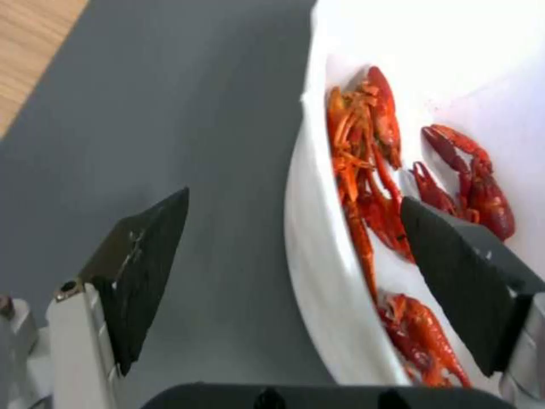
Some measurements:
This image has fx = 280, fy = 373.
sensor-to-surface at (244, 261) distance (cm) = 18.0
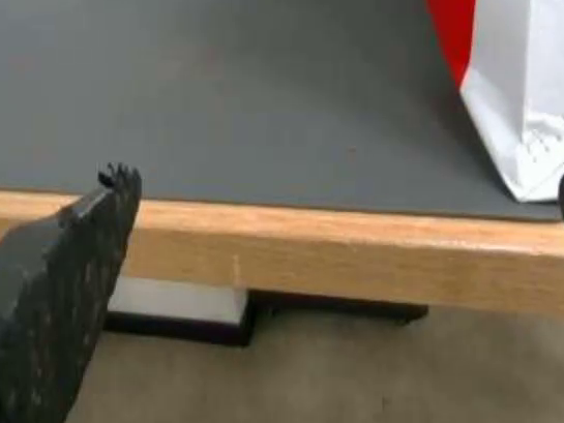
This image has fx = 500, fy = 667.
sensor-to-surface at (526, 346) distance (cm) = 115.8
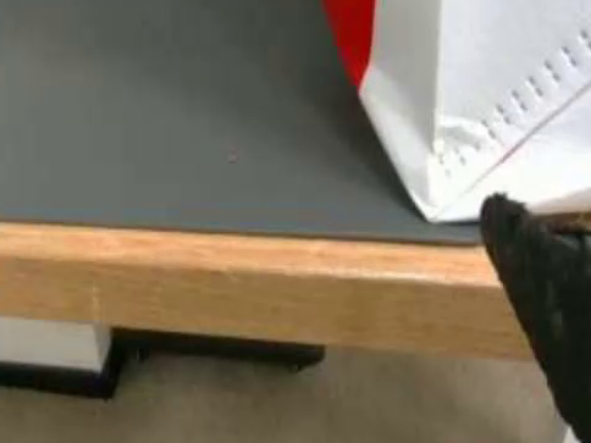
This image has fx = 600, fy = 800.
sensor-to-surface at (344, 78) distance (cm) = 31.3
